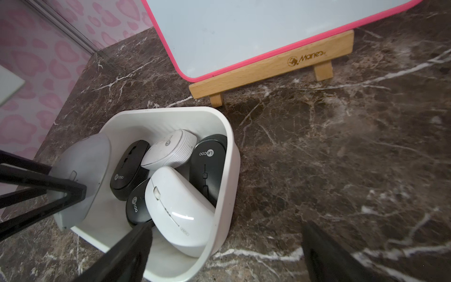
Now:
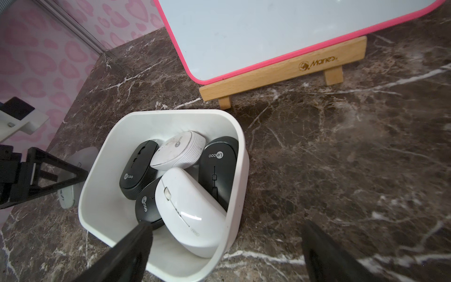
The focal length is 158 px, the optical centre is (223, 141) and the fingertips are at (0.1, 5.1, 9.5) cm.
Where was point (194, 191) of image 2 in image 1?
[183, 190]
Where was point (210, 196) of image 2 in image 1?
[200, 194]
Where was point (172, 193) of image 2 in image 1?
[161, 192]
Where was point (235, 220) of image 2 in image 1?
[224, 218]
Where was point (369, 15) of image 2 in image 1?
[356, 9]
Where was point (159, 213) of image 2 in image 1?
[149, 214]
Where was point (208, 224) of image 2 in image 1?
[198, 223]
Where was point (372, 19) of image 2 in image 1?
[359, 14]
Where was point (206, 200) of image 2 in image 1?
[196, 199]
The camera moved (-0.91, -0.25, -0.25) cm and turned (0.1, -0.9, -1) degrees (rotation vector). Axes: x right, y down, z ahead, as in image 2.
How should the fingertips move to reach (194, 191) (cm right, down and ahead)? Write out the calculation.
Match in image 1: (183, 190)
Lens distortion: small
With the camera's turn undone = (183, 190) rotated by (-0.1, 0.9, 1) degrees = (185, 189)
Disparity in x = 185 - 194 = -9 px, too small to triangulate
Depth by eye ≈ 17.8 cm
Right of the camera ≈ -3.3 cm
Down from the camera ≈ 5.2 cm
Offset = (right, down, depth) - fingertips = (-3.3, 5.2, 17.8) - (0.1, 5.1, 9.5) = (-3.4, 0.1, 8.3) cm
If I closed now, would that point be between the fingertips? no
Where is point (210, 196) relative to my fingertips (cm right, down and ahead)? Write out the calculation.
Match in image 1: (200, 194)
Lens distortion: small
With the camera's turn undone = (200, 194) rotated by (-0.1, 0.9, 1) degrees = (202, 194)
Disparity in x = 202 - 210 = -8 px, too small to triangulate
Depth by eye ≈ 18.7 cm
Right of the camera ≈ -1.6 cm
Down from the camera ≈ 6.0 cm
Offset = (right, down, depth) - fingertips = (-1.6, 6.0, 18.7) - (0.1, 5.1, 9.5) = (-1.7, 0.9, 9.2) cm
If I closed now, would that point be between the fingertips? no
